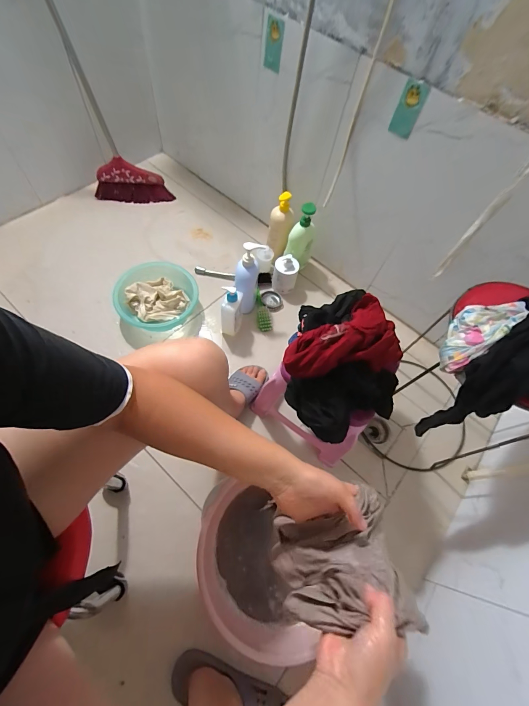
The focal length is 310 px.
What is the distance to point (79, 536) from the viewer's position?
0.509 m

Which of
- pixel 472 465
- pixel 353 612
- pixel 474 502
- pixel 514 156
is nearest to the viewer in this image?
pixel 353 612

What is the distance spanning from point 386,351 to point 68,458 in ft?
1.779

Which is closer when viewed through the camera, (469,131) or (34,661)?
(34,661)

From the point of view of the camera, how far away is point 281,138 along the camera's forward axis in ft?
3.595

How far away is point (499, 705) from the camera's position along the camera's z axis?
1.469 feet

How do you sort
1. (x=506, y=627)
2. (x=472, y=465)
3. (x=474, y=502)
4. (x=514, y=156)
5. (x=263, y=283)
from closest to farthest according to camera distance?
1. (x=506, y=627)
2. (x=514, y=156)
3. (x=474, y=502)
4. (x=472, y=465)
5. (x=263, y=283)

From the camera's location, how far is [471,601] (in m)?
0.614

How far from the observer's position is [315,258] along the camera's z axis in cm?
121.9

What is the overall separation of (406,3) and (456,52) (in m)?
0.139

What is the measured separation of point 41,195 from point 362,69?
1.301 metres

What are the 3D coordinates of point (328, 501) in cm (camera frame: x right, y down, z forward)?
(7.9, 18.3, 37.9)

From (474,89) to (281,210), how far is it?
1.836 ft

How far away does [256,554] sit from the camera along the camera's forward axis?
2.345ft

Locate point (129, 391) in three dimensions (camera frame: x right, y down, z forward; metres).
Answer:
(-0.151, 0.043, 0.341)

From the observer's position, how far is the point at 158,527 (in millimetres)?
787

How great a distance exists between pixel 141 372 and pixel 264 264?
860 mm

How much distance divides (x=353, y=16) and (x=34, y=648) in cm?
128.1

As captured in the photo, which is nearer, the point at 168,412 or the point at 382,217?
the point at 168,412

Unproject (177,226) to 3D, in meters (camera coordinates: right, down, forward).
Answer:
(-0.368, -0.531, 1.293)

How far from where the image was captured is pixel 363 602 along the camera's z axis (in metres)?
0.325

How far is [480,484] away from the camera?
2.877 feet

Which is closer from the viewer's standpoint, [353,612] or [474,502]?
[353,612]
